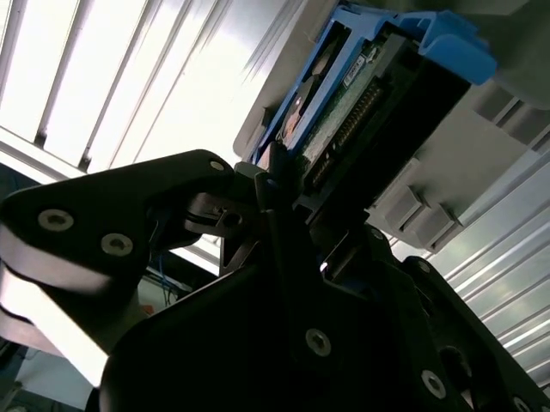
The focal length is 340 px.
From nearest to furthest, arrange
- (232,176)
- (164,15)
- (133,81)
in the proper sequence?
(232,176) → (164,15) → (133,81)

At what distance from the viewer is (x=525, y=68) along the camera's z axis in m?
0.118

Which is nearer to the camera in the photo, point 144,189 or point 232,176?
point 144,189

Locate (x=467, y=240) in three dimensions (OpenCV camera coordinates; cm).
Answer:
(18.6, 3.6, 32.6)

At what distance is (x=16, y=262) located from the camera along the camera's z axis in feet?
0.216

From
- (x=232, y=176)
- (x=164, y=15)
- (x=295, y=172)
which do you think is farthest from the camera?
(x=164, y=15)

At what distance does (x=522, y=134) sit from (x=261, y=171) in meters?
0.231

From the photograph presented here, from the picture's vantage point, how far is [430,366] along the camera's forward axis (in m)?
0.073

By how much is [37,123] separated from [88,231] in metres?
0.278

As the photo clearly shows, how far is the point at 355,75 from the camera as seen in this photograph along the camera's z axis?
0.123 meters

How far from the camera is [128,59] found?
25.4 centimetres

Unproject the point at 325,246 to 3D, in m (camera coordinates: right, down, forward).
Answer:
(0.020, 0.016, 0.131)

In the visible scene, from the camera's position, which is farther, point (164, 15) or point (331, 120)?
point (164, 15)

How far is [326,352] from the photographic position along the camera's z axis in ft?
0.215

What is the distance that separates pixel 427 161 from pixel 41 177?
0.341 meters

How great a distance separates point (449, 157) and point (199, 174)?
238 millimetres

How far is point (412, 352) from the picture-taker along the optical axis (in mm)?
74

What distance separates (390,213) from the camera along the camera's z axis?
0.975 ft

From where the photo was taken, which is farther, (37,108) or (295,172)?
(37,108)

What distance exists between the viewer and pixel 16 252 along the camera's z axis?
6.5 cm

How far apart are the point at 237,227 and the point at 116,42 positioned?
0.695 feet

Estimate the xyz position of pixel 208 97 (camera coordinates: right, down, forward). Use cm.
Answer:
(-5.2, -8.4, 26.7)

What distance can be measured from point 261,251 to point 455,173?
248mm
